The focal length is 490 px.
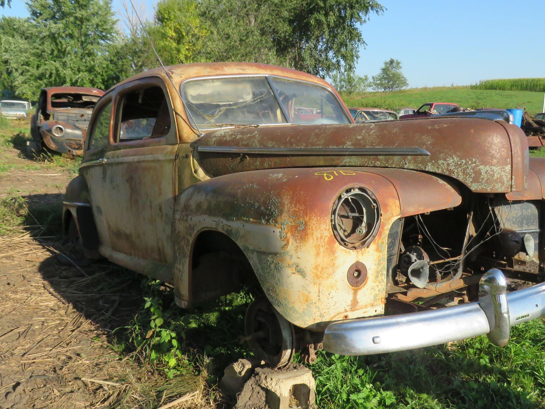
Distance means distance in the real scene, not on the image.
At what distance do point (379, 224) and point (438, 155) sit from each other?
69 centimetres

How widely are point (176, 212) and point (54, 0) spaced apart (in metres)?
23.7

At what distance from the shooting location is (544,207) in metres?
2.81

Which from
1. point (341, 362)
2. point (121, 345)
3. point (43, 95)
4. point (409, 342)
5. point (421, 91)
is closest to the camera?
point (409, 342)

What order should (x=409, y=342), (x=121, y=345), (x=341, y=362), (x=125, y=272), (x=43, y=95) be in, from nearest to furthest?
(x=409, y=342) → (x=341, y=362) → (x=121, y=345) → (x=125, y=272) → (x=43, y=95)

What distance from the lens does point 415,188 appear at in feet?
7.46

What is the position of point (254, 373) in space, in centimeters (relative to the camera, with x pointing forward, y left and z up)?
(240, 9, -82)

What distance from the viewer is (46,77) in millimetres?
22929

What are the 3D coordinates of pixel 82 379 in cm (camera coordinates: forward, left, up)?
(286, 109, -101)

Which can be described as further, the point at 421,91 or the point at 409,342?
the point at 421,91

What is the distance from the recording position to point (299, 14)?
17.6m

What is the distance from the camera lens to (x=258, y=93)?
3.51 m

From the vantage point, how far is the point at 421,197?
7.37 feet

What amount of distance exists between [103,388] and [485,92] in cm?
5121

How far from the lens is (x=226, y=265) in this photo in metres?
2.86

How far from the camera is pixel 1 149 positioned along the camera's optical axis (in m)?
13.6

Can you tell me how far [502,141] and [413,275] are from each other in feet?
2.69

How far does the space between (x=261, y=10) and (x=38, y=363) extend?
628 inches

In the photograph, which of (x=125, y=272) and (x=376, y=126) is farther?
(x=125, y=272)

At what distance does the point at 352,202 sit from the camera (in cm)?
209

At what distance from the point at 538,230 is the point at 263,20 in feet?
51.3

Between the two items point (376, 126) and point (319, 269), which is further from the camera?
point (376, 126)

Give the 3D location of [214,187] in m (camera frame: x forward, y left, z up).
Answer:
(2.51, 0.29, 0.09)
